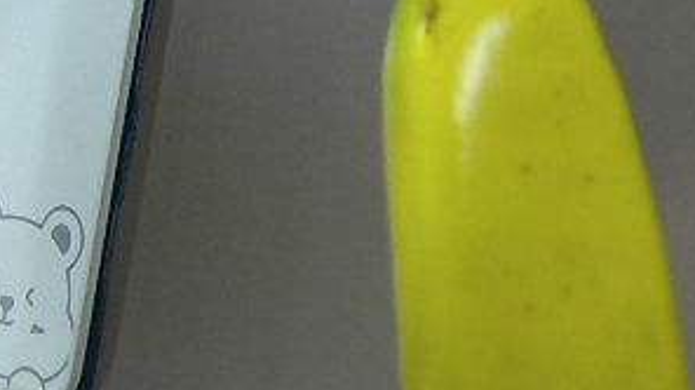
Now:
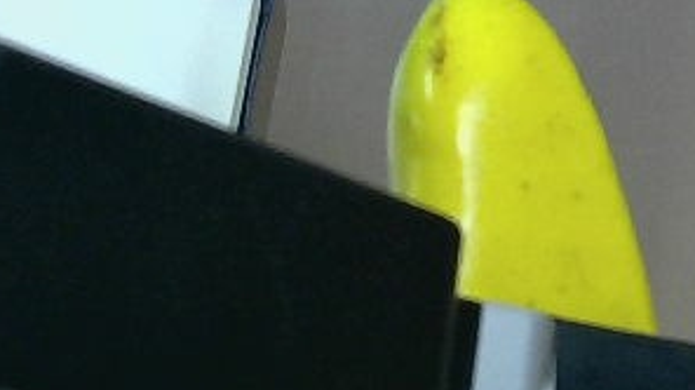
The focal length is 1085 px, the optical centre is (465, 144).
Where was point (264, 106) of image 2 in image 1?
[153, 84]
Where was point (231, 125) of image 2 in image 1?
[119, 103]
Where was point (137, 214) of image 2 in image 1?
moved
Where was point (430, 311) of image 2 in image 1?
moved
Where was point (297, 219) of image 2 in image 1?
moved
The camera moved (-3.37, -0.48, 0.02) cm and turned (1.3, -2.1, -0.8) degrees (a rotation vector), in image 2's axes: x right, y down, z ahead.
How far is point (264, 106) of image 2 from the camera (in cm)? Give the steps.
Match in image 1: (153, 84)
Lens distortion: small
With the camera's turn undone = (153, 84) rotated by (-1.3, 2.1, 0.8) degrees = (197, 105)
Shift in x = 197 - 264 = -67 px
Pixels from centre = 197 - 465 = -268 px
Depth = (focal length · move right - pixels from centre · move ahead) / shift = (1085 · (-3.37) - (-268) · 0.02) / (-67) = (-3656.45 - (-5.36)) / (-67) = -3651.09 / (-67) = 54.5 cm
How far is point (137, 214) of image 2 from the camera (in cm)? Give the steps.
Match in image 1: it moved, so can't triangulate
Depth by eye ≈ 9.8 cm
